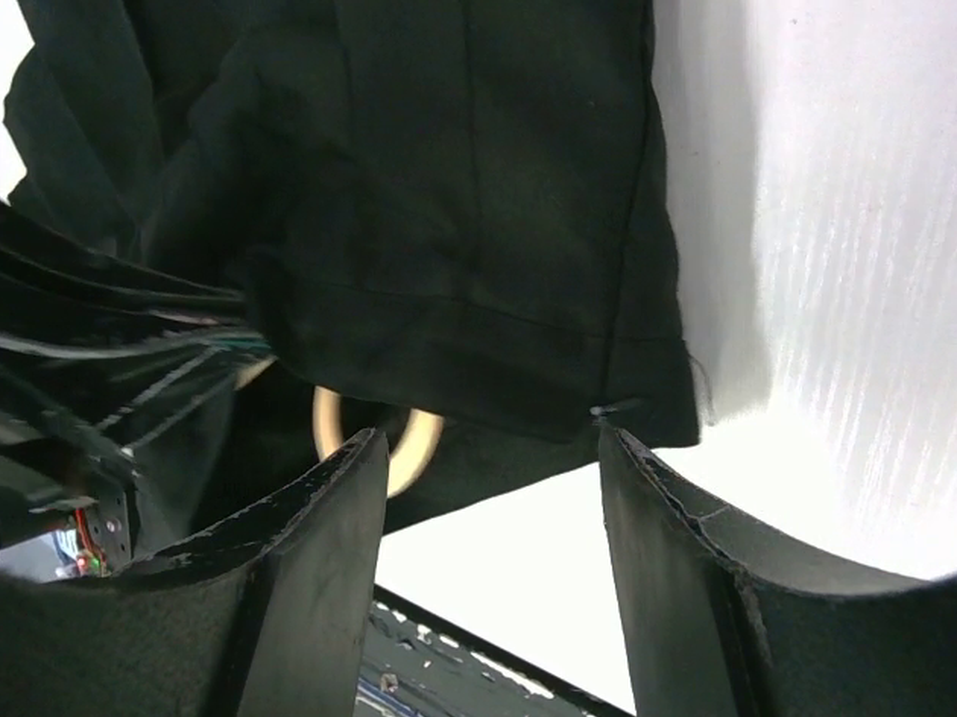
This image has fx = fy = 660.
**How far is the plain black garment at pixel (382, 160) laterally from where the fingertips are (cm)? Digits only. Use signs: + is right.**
-4.0

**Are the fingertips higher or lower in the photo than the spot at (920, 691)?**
higher

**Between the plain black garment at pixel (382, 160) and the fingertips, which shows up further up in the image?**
the plain black garment at pixel (382, 160)

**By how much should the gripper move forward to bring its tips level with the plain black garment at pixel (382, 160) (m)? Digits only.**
0.122

